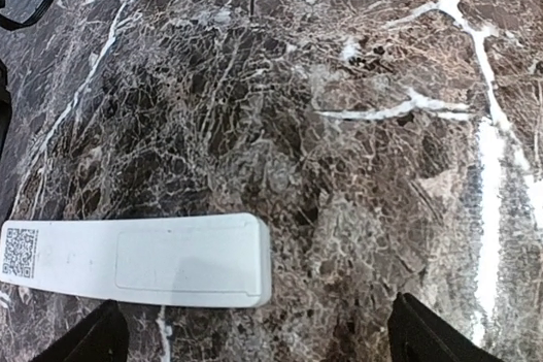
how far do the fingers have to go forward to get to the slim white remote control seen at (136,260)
1.4 in
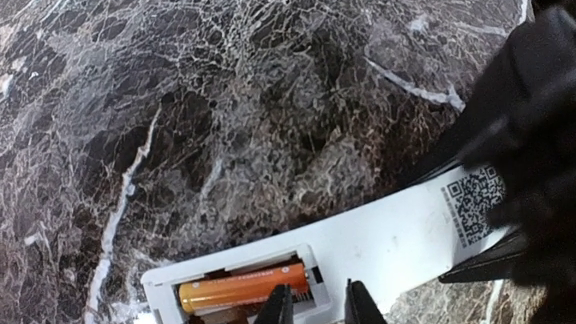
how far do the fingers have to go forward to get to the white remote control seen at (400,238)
0.9 in
